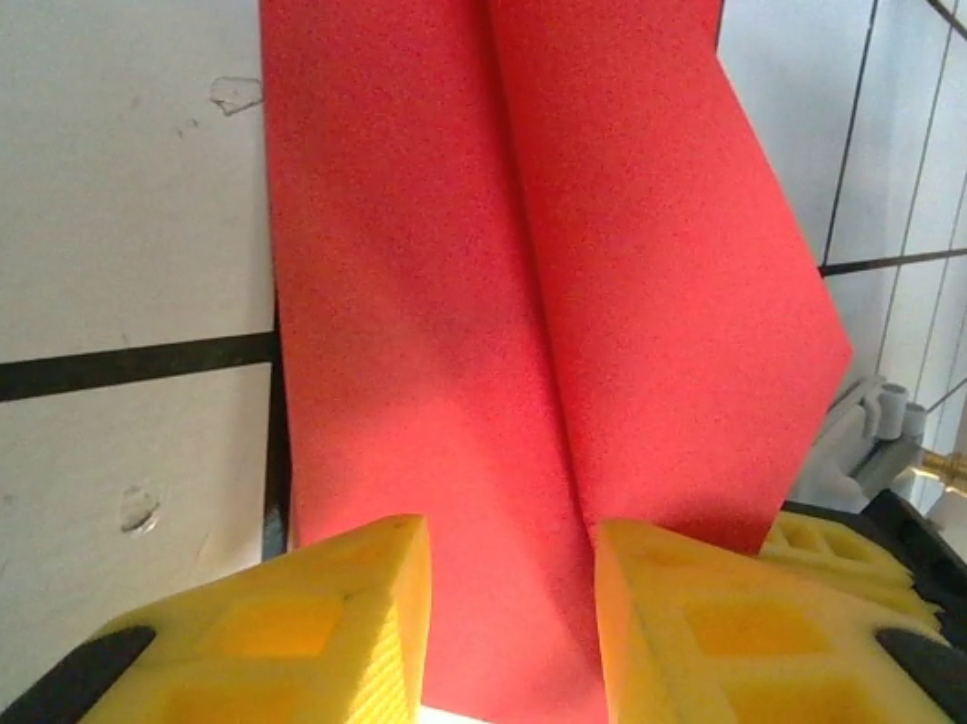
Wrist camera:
Input: my fingertips and the red paper at (699, 348), less than 3 cm apart? (Y/N)
Output: N
